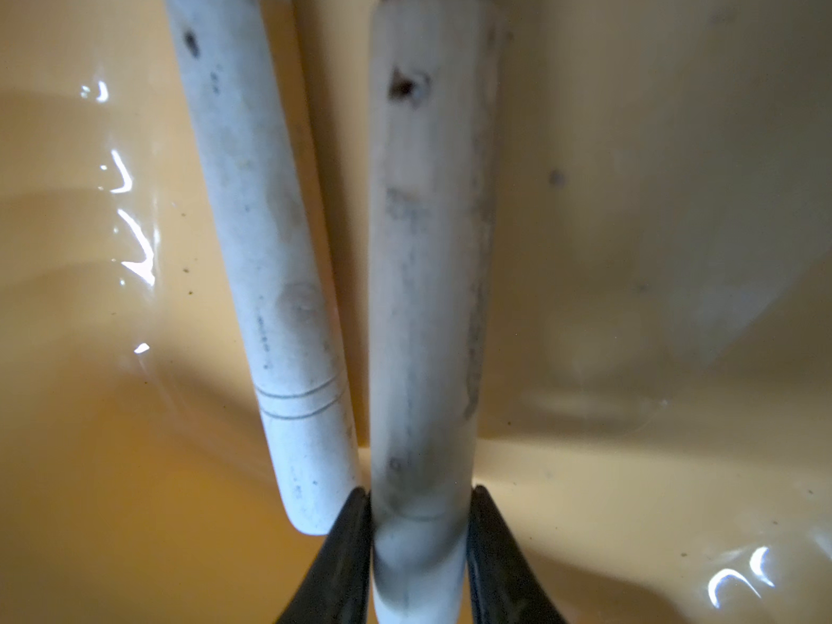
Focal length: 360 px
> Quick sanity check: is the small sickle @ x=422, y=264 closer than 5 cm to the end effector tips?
no
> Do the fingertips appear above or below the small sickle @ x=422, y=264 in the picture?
below
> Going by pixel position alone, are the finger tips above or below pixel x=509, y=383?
below
